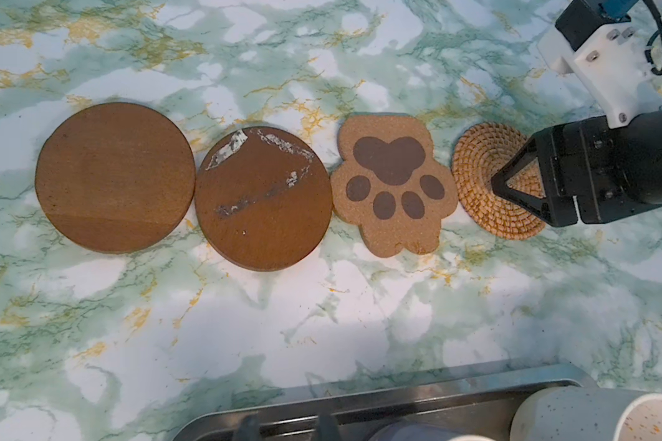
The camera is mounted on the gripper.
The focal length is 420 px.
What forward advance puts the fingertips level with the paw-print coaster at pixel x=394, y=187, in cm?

Around 26.2 cm to go.

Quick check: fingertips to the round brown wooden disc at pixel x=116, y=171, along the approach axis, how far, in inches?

Looks like 8.8 in.

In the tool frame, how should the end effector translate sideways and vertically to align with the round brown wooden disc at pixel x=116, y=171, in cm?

The sideways and vertical offset from the gripper's axis to the round brown wooden disc at pixel x=116, y=171 is 12.1 cm to the left and 3.5 cm down.

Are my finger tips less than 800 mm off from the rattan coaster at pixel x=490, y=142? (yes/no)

yes

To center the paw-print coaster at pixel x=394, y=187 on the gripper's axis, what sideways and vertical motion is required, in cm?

To center the paw-print coaster at pixel x=394, y=187 on the tool axis, the gripper moves 9.8 cm to the right and 6.8 cm down.

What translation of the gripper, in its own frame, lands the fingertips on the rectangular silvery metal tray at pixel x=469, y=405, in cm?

Move 14.4 cm to the right, 19.1 cm down and 15.7 cm forward.

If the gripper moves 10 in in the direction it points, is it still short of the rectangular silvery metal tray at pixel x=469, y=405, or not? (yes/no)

no

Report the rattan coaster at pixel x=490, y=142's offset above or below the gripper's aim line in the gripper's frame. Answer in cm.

In the gripper's own frame, the vertical correction needed to align with the rattan coaster at pixel x=490, y=142 is 4.9 cm down.

